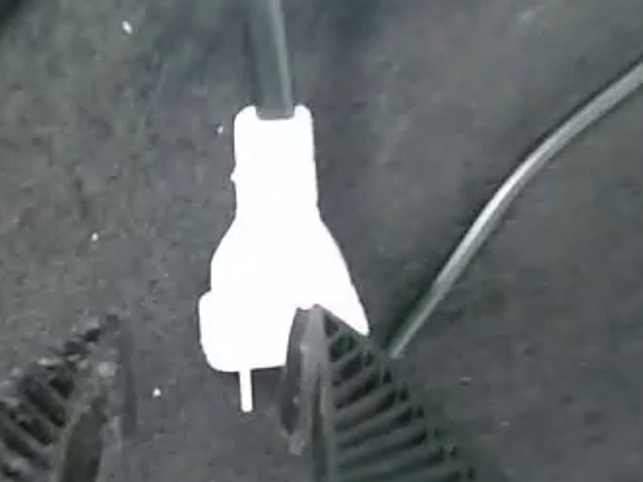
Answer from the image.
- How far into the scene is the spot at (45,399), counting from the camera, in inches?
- Close to 4.1 in.
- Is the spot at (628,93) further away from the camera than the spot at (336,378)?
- yep
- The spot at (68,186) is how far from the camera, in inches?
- Approximately 5.1 in.
